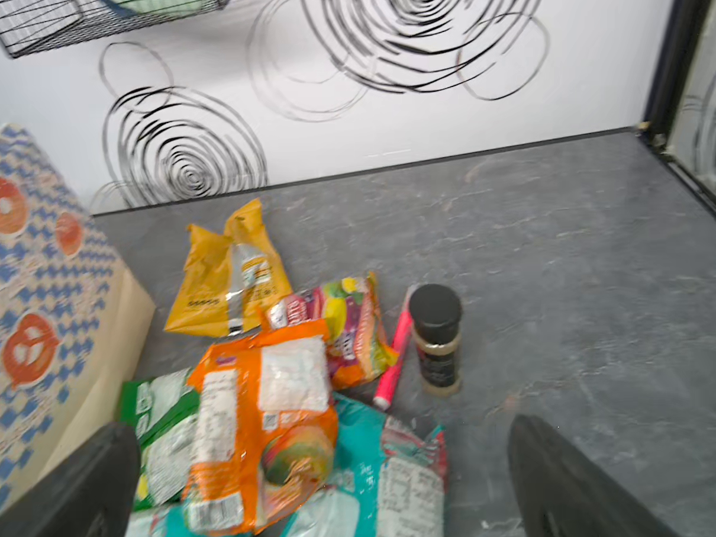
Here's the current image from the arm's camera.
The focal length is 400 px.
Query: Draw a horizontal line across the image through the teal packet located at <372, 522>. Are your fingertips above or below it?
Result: The fingertips appear above the teal packet located at <372, 522> in the image.
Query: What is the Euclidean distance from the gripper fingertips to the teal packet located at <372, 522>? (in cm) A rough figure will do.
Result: About 23 cm straight-line.
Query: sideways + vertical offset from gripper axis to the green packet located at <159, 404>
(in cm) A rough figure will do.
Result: The in-plane displacement from the gripper axis to the green packet located at <159, 404> amounts to 16 cm to the left and 25 cm down.
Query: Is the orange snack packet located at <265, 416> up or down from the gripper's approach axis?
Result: For pointing at the orange snack packet located at <265, 416>, the required vertical shift in the gripper frame is down.
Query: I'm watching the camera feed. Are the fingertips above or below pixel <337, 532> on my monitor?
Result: The fingertips appear above pixel <337, 532> in the image.
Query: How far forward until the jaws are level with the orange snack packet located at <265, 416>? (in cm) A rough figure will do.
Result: 15 cm along the approach axis.
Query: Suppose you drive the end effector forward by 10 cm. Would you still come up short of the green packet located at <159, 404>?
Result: yes
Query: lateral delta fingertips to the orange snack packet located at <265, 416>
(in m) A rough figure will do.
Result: 0.04 m to the left, more or less.
